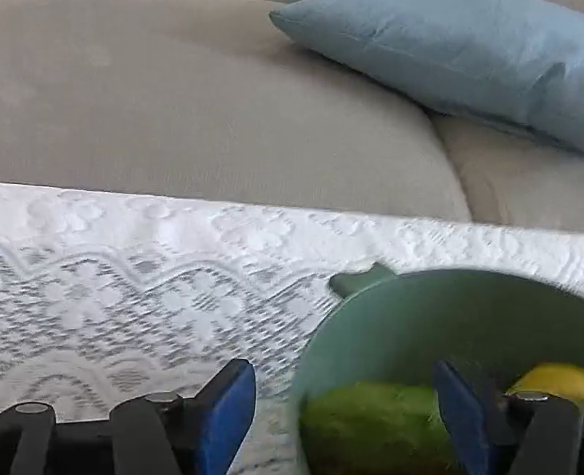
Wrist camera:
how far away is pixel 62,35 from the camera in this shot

That's 67.7 cm.

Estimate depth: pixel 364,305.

25.7 cm, roughly.

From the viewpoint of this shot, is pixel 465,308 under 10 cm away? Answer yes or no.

no

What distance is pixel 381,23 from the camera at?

63.4 cm.

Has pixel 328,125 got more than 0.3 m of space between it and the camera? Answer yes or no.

yes

